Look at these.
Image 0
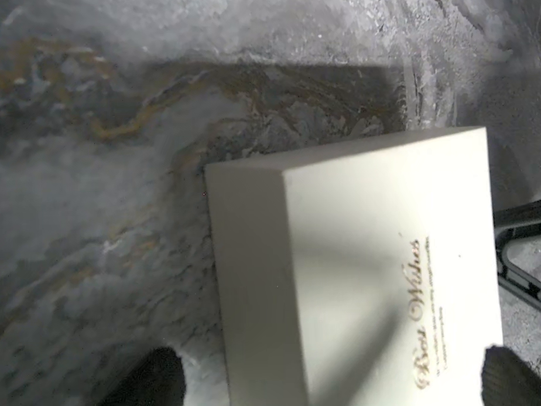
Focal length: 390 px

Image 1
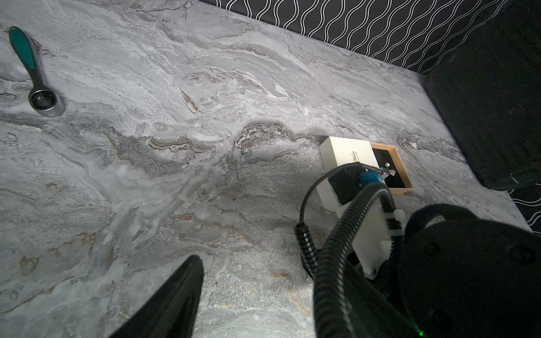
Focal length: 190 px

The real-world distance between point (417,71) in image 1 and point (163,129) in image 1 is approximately 894 mm.
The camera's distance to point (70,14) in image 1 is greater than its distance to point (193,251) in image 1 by 90 mm.
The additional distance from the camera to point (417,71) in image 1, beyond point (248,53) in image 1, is 302 mm.
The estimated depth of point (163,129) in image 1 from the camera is 277 mm.
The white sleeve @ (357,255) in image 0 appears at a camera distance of 95 mm.
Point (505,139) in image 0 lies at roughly 212 mm from the camera.
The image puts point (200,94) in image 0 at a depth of 105 mm.
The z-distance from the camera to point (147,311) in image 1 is 62 mm.
